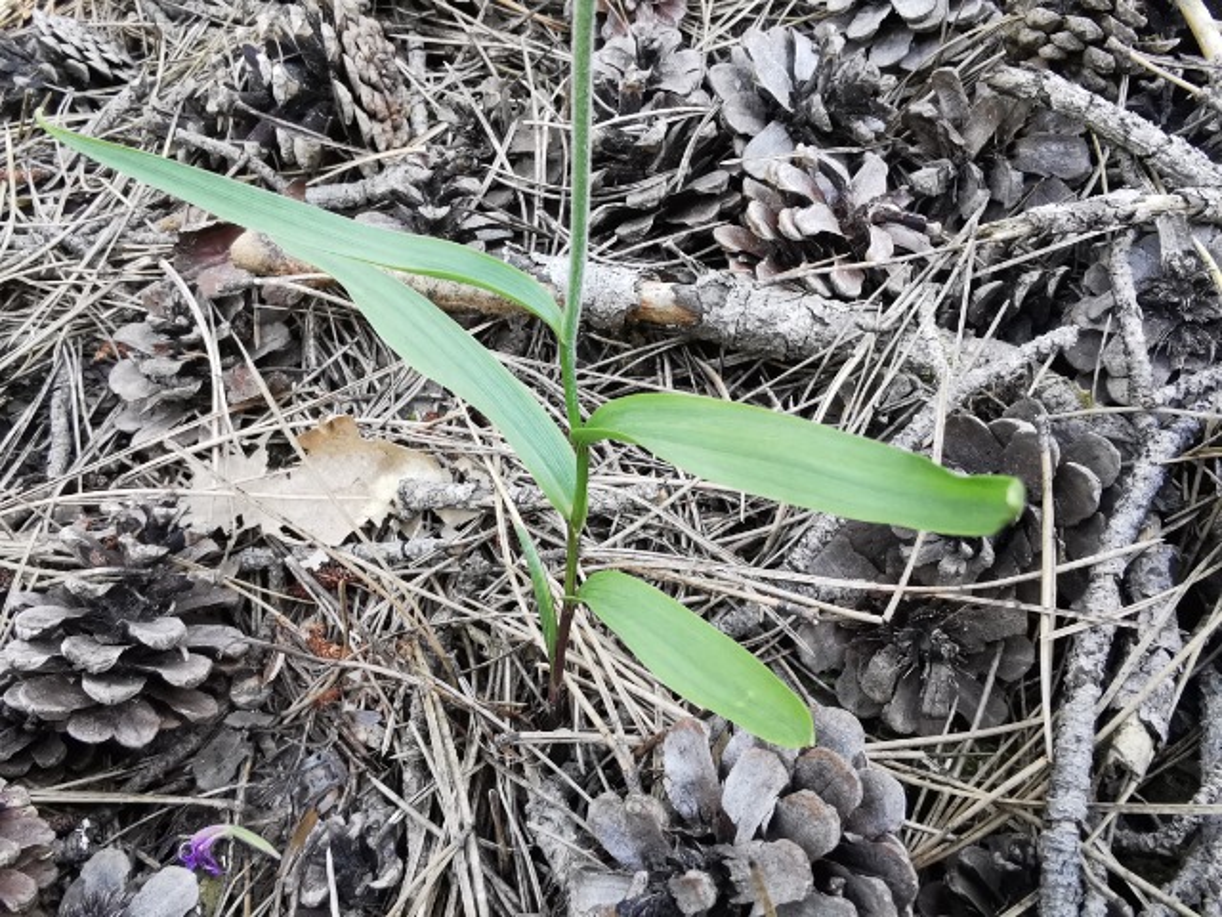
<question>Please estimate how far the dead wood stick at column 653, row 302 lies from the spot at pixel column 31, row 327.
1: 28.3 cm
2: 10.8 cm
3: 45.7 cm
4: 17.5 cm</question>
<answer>4: 17.5 cm</answer>
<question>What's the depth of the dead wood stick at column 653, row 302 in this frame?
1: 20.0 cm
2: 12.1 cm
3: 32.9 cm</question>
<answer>3: 32.9 cm</answer>
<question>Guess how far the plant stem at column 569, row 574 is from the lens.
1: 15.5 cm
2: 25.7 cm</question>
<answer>2: 25.7 cm</answer>
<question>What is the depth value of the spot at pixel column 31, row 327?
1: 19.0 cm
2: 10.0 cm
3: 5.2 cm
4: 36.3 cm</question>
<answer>4: 36.3 cm</answer>
